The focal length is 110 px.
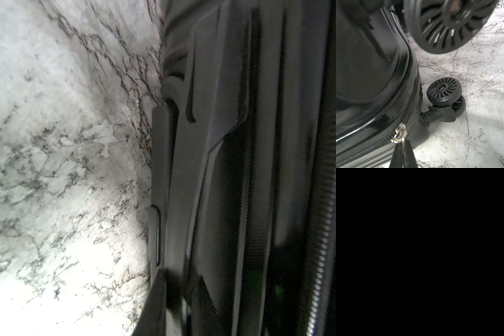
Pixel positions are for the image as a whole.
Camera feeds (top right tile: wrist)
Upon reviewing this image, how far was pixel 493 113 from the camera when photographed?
7.13 inches

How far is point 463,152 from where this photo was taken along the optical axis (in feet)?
0.53

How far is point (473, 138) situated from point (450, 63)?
14.8cm

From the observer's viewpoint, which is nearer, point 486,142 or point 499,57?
point 486,142

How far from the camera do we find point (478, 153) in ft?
0.52

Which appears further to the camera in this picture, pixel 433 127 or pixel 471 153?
pixel 433 127

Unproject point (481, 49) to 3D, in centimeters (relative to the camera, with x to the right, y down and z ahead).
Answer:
(12.8, -6.8, 25.9)

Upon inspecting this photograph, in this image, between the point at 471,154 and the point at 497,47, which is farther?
the point at 497,47

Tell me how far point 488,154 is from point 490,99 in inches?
2.95

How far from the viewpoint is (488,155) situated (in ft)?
0.51

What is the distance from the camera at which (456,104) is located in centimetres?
18.1

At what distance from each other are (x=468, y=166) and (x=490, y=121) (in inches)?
2.62

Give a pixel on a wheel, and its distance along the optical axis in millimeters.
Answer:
[444,91], 161 millimeters

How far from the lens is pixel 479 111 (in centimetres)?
18.8

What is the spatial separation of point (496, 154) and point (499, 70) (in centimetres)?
13.1

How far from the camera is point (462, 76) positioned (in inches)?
9.26

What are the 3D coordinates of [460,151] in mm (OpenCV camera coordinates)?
(55, 88, 165)

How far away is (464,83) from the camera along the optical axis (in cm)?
22.5
